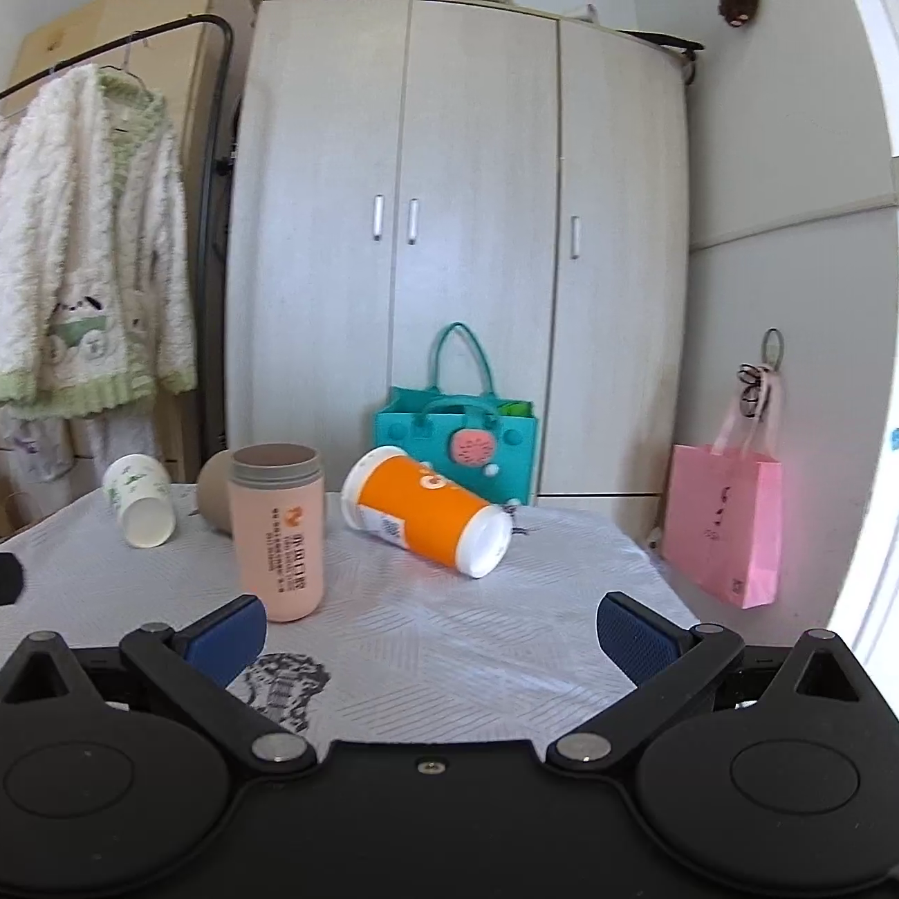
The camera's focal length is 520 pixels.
Query: Wider than 3 cm? I mean the pink cup at 279,532.
A. No
B. Yes
Result: B. Yes
Query: What's the straight distance from the orange cup at 427,512 over to the pink cup at 279,532?
A. 14.6 cm
B. 29.9 cm
Result: A. 14.6 cm
Query: What is the maximum extent of the pink cup at 279,532?
A. 6.7 cm
B. 12.1 cm
Result: B. 12.1 cm
Query: Where along the depth axis is the orange cup at 427,512, counting from the camera?
A. 79.4 cm
B. 42.3 cm
C. 22.5 cm
Result: B. 42.3 cm
